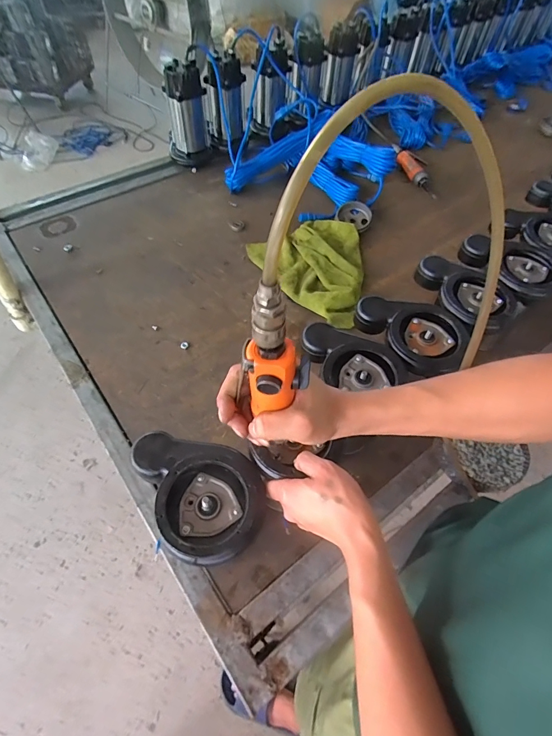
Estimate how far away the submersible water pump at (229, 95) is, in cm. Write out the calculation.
Edges: (224, 52), (224, 148)
Actual size ~ 27.1 cm
Apparent size = 148 - 52 = 96 px
Focal length ~ 380 px
Distance = focal length * actual size / apparent size = 380 * 27.1 / 96 = 107.3 cm
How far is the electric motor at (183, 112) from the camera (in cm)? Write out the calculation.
Edges: (179, 60), (192, 167)
Actual size ~ 29.7 cm
Apparent size = sqrt((192 - 179)**2 + (167 - 60)**2) = 108 px
Distance = focal length * actual size / apparent size = 380 * 29.7 / 108 = 104.5 cm
